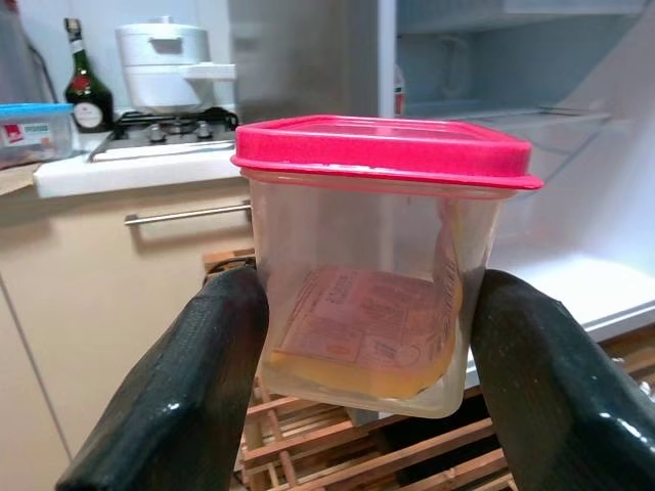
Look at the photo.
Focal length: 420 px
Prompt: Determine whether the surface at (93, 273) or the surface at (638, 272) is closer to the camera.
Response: Comparing the surface at (93, 273) with the surface at (638, 272), the nearer to the camera is the surface at (638, 272).

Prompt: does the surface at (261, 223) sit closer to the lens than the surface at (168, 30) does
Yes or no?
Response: Yes

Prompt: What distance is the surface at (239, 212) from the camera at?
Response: The image puts the surface at (239, 212) at a depth of 71.7 cm.

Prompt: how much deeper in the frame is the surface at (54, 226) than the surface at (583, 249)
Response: Compared with the surface at (583, 249), the surface at (54, 226) is farther from the lens by 8.4 cm.

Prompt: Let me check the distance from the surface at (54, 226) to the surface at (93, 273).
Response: The distance separating the surface at (54, 226) and the surface at (93, 273) is roughly 9.3 cm.

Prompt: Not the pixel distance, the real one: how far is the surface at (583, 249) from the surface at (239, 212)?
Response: The Euclidean distance from the surface at (583, 249) to the surface at (239, 212) measures 52.3 cm.

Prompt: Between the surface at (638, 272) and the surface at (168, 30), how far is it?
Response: The vector from the surface at (168, 30) to the surface at (638, 272) has a length of 88.9 cm.

